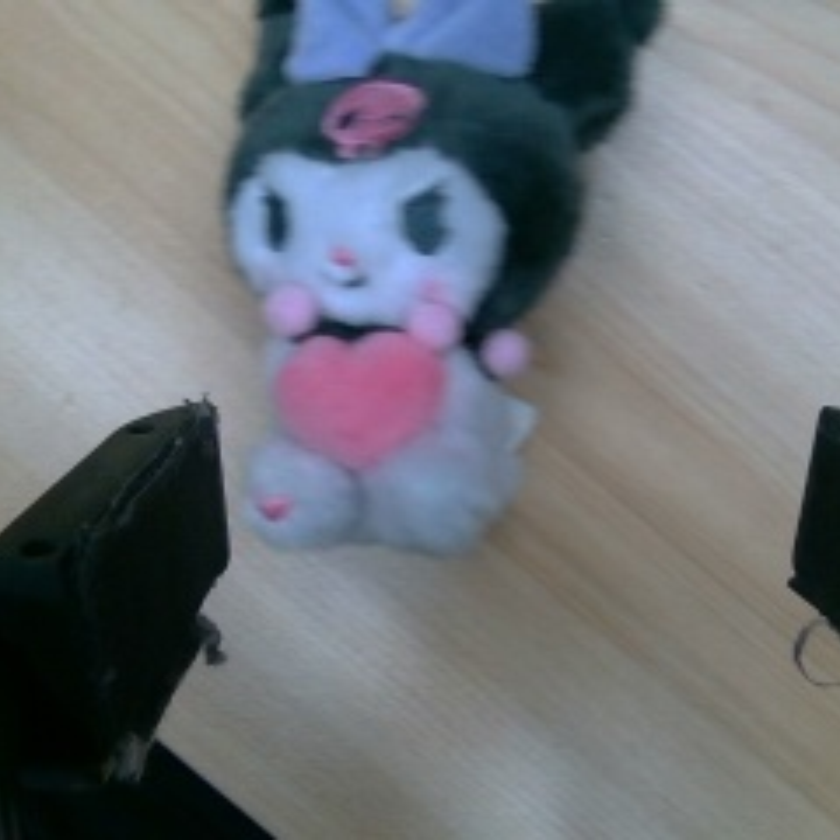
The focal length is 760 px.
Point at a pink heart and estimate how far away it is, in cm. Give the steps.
Position in the image: (358, 393)
Endpoints: (278, 400), (439, 400)
Apparent span = 439 - 278 = 161 px
True span ≈ 2.9 cm
Distance from the camera = focal length × true span / apparent span = 760 × 2.9 / 161 = 13.7 cm
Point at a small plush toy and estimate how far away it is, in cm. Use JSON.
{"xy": [425, 113], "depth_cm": 13.5}
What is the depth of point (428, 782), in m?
0.186
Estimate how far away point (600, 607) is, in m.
0.183
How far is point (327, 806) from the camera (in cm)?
18.7
